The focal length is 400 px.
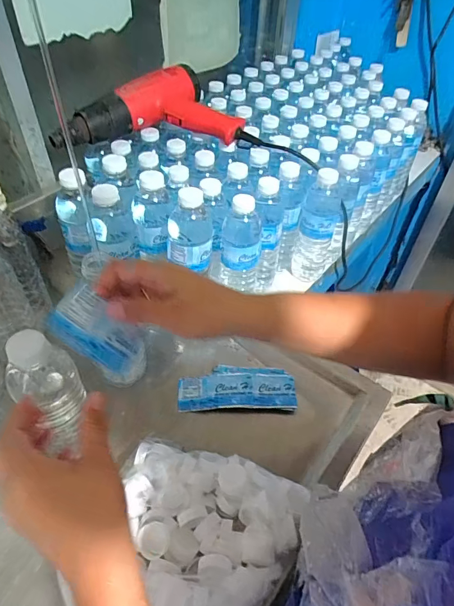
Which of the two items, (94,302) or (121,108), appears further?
(121,108)

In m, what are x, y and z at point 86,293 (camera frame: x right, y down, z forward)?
(-0.115, -0.008, 0.328)

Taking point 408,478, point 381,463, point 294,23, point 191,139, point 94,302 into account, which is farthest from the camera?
point 294,23

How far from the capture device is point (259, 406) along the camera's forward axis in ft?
1.716

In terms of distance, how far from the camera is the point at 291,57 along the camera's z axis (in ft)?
3.321

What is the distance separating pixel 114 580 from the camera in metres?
0.245

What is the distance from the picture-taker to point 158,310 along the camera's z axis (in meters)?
0.313

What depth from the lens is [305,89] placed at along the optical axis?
2.878ft

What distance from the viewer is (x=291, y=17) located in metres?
1.030

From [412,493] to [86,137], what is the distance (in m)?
0.637

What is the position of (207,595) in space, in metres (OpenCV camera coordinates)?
(-0.018, 0.258, 0.355)

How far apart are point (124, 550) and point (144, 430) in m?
0.253

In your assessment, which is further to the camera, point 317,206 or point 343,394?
point 317,206

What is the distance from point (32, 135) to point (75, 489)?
578 millimetres

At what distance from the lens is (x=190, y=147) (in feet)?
2.374

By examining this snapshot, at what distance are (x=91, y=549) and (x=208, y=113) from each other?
24.50 inches

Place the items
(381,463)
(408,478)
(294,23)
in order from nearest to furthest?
(408,478) → (381,463) → (294,23)

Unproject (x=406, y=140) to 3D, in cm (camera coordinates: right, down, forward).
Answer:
(36.7, -33.2, 82.1)

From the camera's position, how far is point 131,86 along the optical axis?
641 mm

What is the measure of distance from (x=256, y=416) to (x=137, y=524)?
0.189 m

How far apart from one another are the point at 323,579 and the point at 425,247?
143.7cm

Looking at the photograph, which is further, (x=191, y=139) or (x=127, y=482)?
(x=191, y=139)

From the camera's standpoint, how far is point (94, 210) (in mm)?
538
